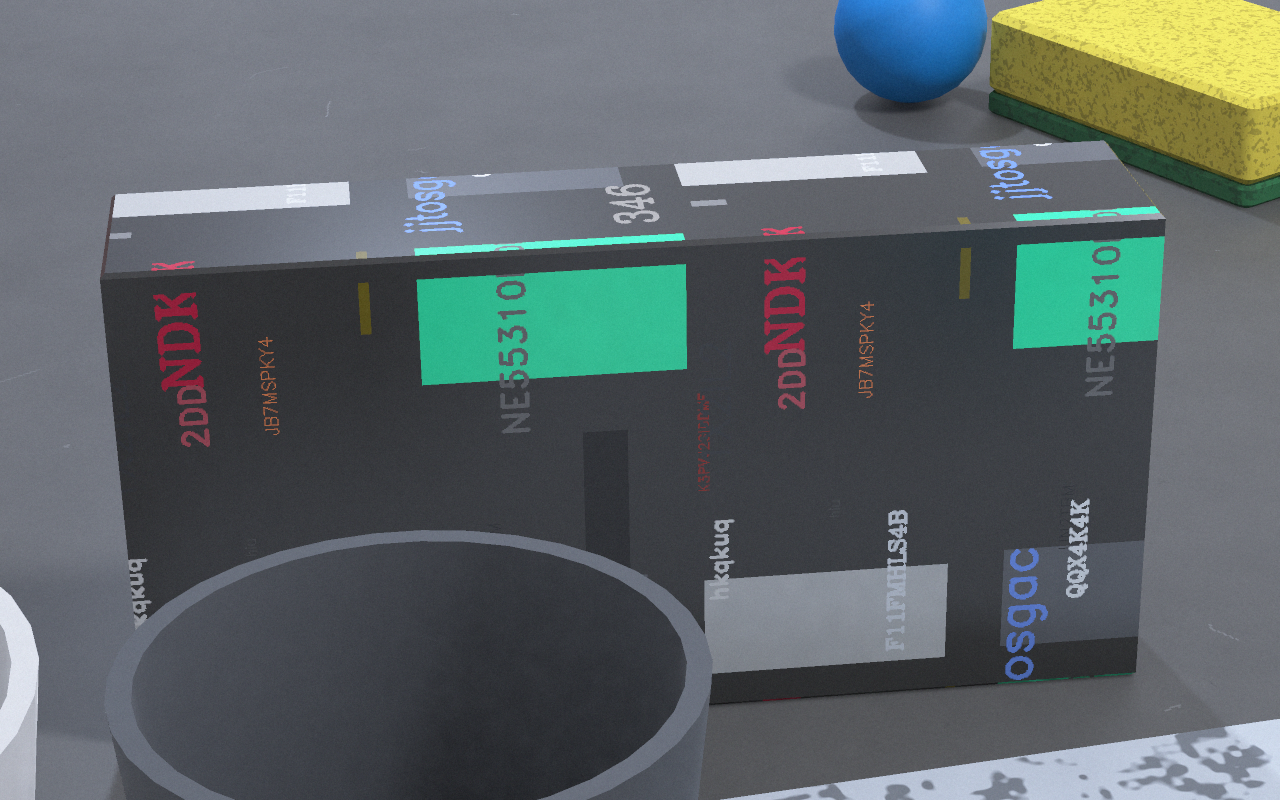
the box at (676, 394) distance from viewpoint: 49.0 centimeters.
the spot at pixel (693, 774) distance from viewpoint: 32.7 centimeters.
the spot at pixel (1038, 779) distance from viewpoint: 49.2 centimeters.
the spot at pixel (355, 335) distance from viewpoint: 47.8 centimeters.
the spot at pixel (621, 476) distance from viewpoint: 49.5 centimeters.
the spot at pixel (950, 22) distance from viewpoint: 78.9 centimeters.
